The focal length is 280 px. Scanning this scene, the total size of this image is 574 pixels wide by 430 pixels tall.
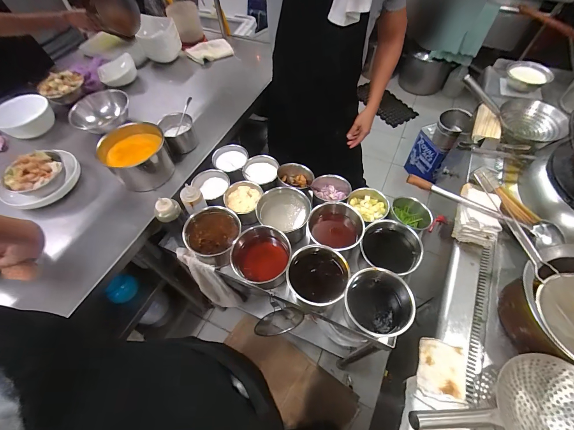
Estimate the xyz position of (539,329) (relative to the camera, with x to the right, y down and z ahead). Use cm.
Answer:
(58.6, 26.6, 64.6)

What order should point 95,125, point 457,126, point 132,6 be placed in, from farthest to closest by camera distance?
point 457,126
point 132,6
point 95,125

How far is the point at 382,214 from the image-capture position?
32.99 inches

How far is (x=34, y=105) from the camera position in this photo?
1000 millimetres

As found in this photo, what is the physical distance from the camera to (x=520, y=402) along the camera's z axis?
628mm

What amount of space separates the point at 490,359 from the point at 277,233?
63.8 centimetres

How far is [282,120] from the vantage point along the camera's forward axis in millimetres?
1568

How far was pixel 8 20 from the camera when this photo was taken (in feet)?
3.118

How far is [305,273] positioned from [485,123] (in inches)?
36.42

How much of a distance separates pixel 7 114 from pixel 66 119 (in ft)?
0.669

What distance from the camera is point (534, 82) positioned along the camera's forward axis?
43.00 inches

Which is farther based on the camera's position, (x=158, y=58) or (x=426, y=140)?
(x=426, y=140)

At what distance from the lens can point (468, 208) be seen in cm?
81.5

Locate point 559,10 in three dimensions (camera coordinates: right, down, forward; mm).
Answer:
(1420, -1067, 1449)

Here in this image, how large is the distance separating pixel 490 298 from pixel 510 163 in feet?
1.735

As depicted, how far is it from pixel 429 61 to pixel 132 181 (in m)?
2.166

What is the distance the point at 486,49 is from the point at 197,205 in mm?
2023

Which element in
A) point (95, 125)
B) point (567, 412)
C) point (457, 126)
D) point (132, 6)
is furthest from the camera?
point (457, 126)

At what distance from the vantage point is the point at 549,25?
4.944 ft

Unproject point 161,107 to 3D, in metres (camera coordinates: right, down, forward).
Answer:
(-0.571, -0.488, 1.264)

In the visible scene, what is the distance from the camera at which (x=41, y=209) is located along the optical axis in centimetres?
84.4

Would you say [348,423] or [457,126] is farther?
[457,126]

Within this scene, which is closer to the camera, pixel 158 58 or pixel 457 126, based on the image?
pixel 158 58
